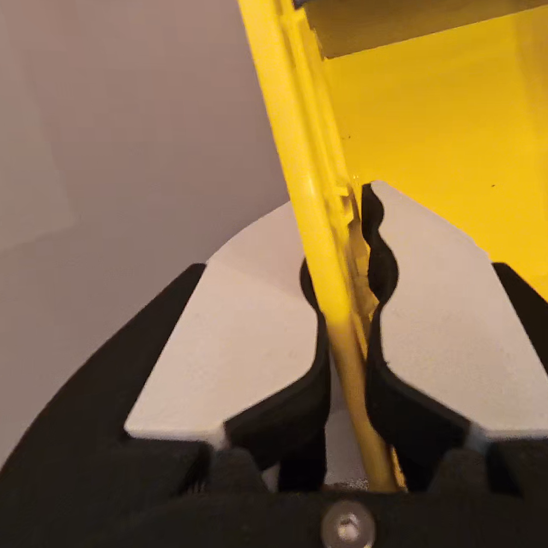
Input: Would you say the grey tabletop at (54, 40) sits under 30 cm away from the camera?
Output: Yep
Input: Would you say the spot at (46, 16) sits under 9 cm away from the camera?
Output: Nope
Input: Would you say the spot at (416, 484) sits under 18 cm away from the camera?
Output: Yep
